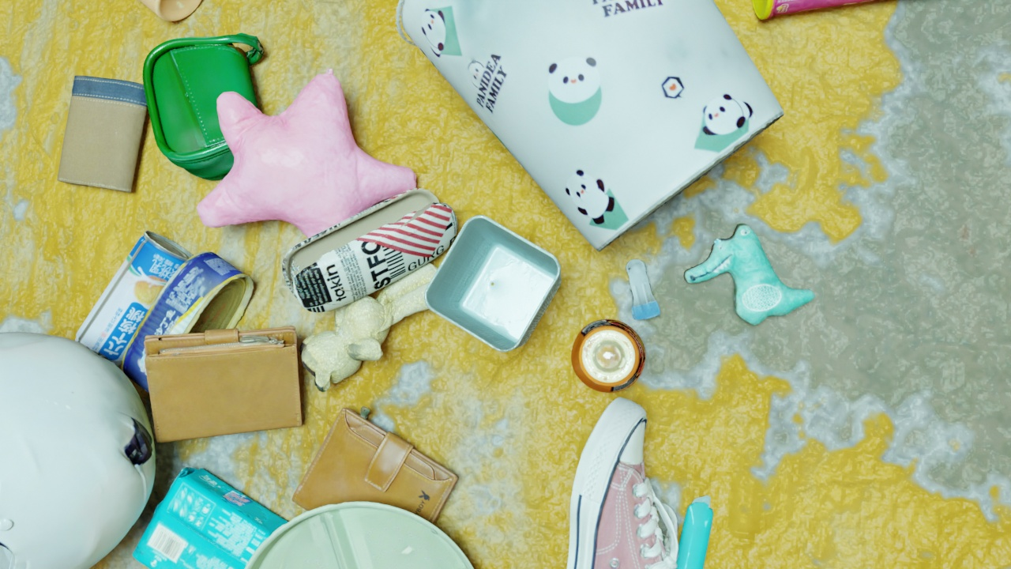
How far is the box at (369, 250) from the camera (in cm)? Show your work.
Edges: (290, 290), (452, 210)
True size ≈ 16.9 cm
Size in pixels = √((452 − 290)² + (290 − 210)²) = 181 px
Focal length ≈ 720 px
Distance = focal length × true size / size in pixels = 720 × 16.9 / 181 = 67.2 cm
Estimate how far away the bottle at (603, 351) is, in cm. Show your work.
Edges: (571, 355), (645, 355)
True size ≈ 6.1 cm
Size in pixels = 645 − 571 = 74 px
Distance = focal length × true size / size in pixels = 720 × 6.1 / 74 = 59.4 cm
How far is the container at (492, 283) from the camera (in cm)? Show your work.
Edges: (445, 256), (543, 313)
True size ≈ 10.1 cm
Size in pixels = √((543 − 445)² + (313 − 256)²) = 113 px
Distance = focal length × true size / size in pixels = 720 × 10.1 / 113 = 64.4 cm
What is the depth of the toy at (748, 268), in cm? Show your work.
Edges: (716, 239), (788, 314)
True size ≈ 9.4 cm
Size in pixels = √((788 − 716)² + (314 − 239)²) = 104 px
Distance = focal length × true size / size in pixels = 720 × 9.4 / 104 = 65.1 cm
